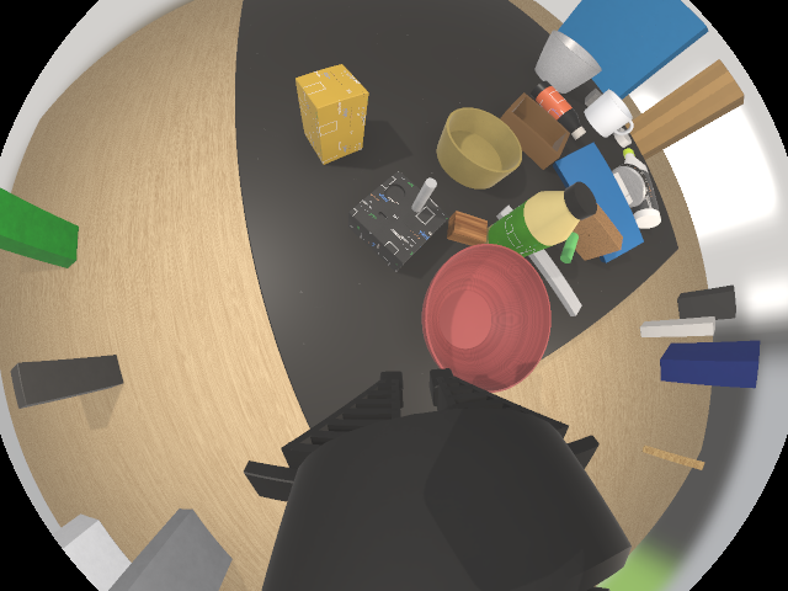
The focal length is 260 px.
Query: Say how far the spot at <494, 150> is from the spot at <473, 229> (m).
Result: about 0.148 m
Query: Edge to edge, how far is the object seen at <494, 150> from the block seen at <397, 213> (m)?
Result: about 0.067 m
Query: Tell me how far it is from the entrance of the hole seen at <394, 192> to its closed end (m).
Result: about 0.004 m
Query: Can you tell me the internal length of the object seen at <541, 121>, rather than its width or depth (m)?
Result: about 0.090 m
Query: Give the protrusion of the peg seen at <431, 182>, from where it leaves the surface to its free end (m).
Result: about 0.049 m
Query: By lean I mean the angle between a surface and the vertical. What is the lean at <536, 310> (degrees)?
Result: about 15°
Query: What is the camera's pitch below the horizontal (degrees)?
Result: about 79°
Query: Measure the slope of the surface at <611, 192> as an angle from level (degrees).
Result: about 40°
